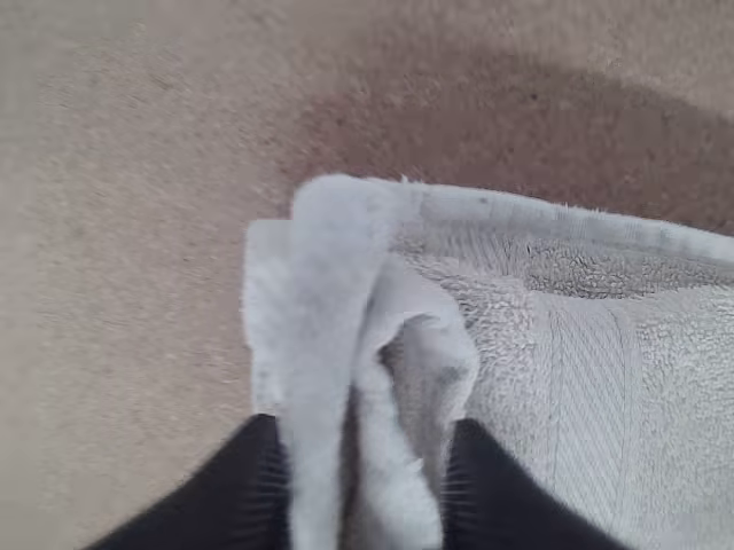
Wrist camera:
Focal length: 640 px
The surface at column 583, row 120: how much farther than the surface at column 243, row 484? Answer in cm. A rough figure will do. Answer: Around 9 cm
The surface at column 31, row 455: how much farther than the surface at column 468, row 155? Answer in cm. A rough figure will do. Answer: Around 3 cm
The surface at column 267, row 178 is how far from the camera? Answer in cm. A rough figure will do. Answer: Around 17 cm
